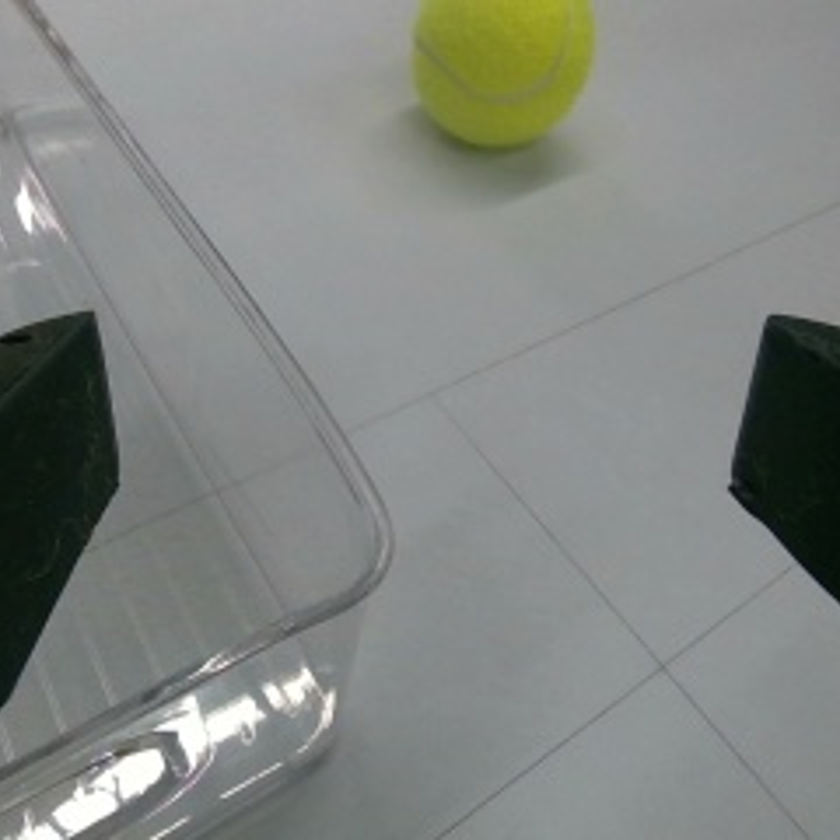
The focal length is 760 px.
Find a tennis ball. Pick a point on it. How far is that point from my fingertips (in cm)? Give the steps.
Where the fingertips would meet: at (411, 387), depth: about 10.8 cm
Tennis ball: at (505, 50), depth: about 25.0 cm
Ahead = object depth - fingertip depth = 25.0 - 10.8 = 14.2 cm
Right of the fingertips: about 3.8 cm
Down from the fingertips: about -11.7 cm
Distance = sqrt(ahead^2 + right^2 + down^2) = sqrt(14.2^2 + 3.8^2 + (-11.7)^2) = 18.8 cm
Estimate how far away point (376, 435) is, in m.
0.205
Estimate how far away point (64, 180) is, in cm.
25.6
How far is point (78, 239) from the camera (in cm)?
24.0
